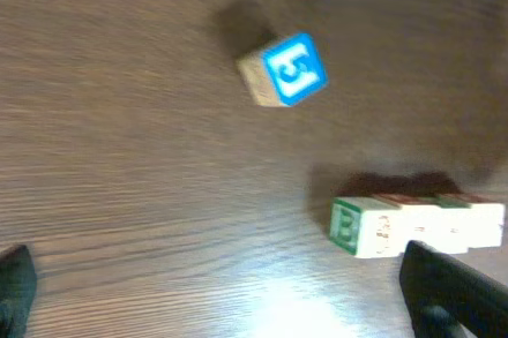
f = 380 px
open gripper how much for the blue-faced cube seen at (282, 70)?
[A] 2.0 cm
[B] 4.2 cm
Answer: [B]
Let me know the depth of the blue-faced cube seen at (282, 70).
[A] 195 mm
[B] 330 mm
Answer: [A]
